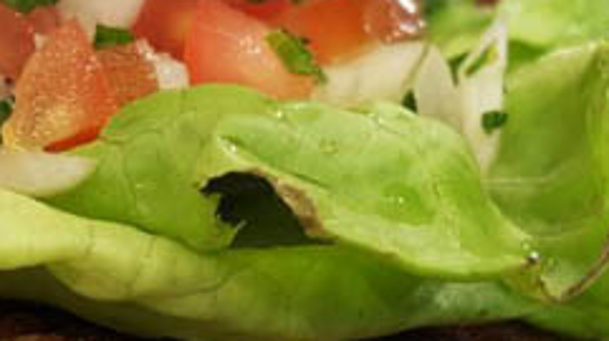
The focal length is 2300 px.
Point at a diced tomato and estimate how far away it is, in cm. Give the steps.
Position in the image: (74, 89)
Opposite edges: (3, 137), (137, 51)
Size in pixels = √((137 - 3)² + (137 - 51)²) = 159 px
True size ≈ 1.6 cm
Distance = focal length × true size / size in pixels = 2300 × 1.6 / 159 = 23.1 cm
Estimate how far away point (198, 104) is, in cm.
21.8
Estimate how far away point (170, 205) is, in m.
0.216
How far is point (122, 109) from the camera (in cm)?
22.1
